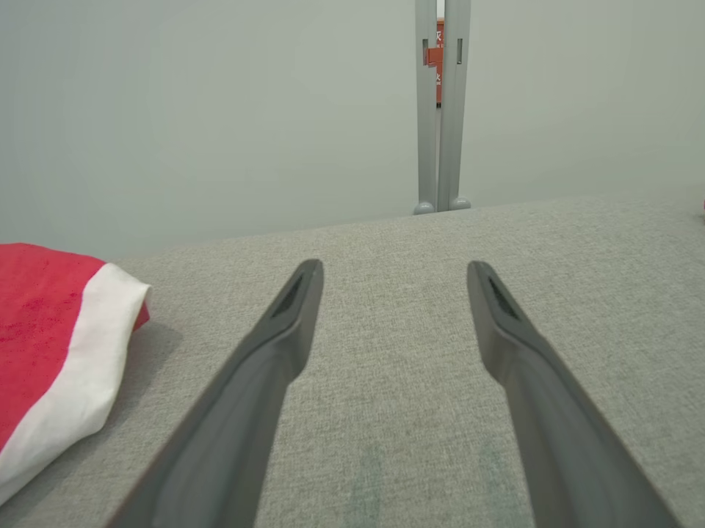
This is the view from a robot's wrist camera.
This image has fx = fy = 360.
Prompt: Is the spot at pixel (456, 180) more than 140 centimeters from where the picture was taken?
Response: nope

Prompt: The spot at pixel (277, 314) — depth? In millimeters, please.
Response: around 86 millimeters

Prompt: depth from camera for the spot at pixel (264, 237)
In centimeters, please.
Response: around 32.8 centimeters

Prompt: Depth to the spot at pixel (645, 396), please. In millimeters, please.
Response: around 150 millimeters

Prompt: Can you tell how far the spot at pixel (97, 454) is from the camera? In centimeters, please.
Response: around 16.7 centimeters

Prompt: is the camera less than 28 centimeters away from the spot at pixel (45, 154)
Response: nope

